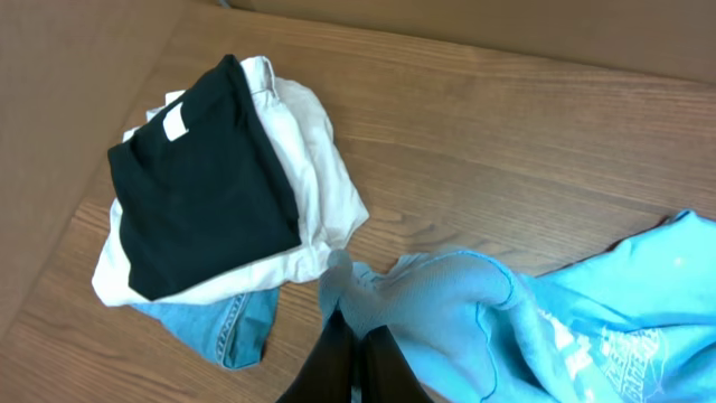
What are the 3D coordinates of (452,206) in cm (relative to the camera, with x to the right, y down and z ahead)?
(11.1, 0.5, 43.5)

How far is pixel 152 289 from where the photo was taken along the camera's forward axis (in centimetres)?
37.1

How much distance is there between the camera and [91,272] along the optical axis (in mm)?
505

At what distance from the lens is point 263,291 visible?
43.3 cm

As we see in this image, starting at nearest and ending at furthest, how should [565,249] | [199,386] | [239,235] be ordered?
[239,235], [565,249], [199,386]

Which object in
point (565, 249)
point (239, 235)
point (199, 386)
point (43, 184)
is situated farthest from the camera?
point (43, 184)

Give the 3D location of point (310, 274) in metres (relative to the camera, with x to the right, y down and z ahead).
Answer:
(-0.054, 0.081, 0.407)

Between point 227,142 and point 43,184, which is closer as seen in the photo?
point 227,142

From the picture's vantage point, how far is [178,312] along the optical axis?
16.64 inches

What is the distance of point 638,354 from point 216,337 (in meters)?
0.425

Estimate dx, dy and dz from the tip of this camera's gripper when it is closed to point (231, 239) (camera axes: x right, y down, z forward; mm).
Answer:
(-125, 2, 261)

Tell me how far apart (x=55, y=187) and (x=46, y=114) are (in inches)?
4.01

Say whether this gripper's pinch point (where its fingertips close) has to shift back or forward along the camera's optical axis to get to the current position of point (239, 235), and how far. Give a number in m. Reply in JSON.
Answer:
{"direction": "forward", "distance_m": 0.260}

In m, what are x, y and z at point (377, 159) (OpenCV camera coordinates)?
(0.024, -0.055, 0.471)

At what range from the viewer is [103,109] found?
21.25 inches

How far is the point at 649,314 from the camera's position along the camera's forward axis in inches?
13.71

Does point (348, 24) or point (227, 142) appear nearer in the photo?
point (227, 142)

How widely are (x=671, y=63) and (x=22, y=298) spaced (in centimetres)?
88.5

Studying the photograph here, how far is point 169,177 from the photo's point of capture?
389mm

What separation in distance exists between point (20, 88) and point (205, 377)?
416mm

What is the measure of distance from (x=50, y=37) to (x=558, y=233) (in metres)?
0.658

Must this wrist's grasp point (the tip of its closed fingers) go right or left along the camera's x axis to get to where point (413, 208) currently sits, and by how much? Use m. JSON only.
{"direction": "right", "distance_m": 0.067}

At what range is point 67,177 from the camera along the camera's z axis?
0.519m

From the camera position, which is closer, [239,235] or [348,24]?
[239,235]

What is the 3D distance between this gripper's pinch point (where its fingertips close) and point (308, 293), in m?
0.355

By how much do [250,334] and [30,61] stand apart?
42.6 cm

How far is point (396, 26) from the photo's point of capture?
519mm
